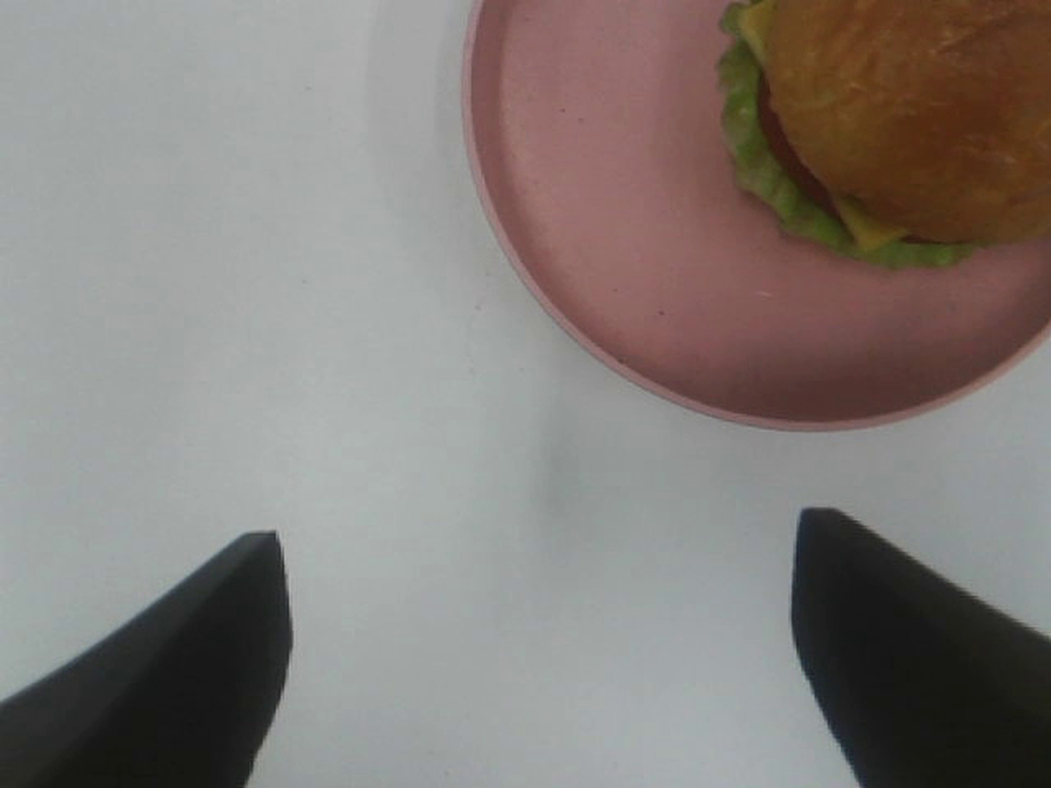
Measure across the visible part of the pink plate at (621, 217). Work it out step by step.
Real size ≈ 18.0 cm
Edges: (470, 33), (950, 398)
Size in pixels = sqrt((950 - 470)^2 + (398 - 33)^2) = 603 px
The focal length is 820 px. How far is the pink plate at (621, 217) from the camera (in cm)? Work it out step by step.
Distance = focal length * real size / size in pixels = 820 * 18.0 / 603 = 24.5 cm
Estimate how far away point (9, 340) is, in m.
0.275
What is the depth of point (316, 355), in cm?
27.5
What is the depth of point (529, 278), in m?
0.247
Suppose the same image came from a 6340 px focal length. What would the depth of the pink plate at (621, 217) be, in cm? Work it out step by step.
Distance = focal length * real size / size in pixels = 6340 * 18.0 / 603 = 189.3 cm
